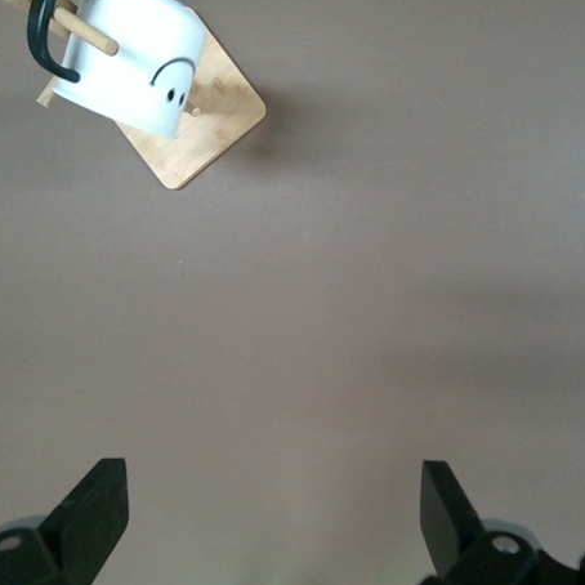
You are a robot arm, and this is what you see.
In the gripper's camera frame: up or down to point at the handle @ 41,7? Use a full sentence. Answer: Seen from the hand camera, aiming at the handle @ 41,7 calls for a shift up.
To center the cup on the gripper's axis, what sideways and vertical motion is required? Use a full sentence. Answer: To line the gripper up with the cup, it should move 10.5 centimetres left and 19.1 centimetres up.
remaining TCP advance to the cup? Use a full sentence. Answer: For the fingertips to be even with the cup, the arm must advance 19.1 centimetres.
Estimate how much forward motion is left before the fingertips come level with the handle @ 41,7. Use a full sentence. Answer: The along-axis distance from the fingertips to the handle @ 41,7 works out to 15.6 centimetres.
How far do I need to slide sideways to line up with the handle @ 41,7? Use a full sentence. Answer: Lining my fingers up with the handle @ 41,7 takes a sideways move of 15.0 centimetres left.
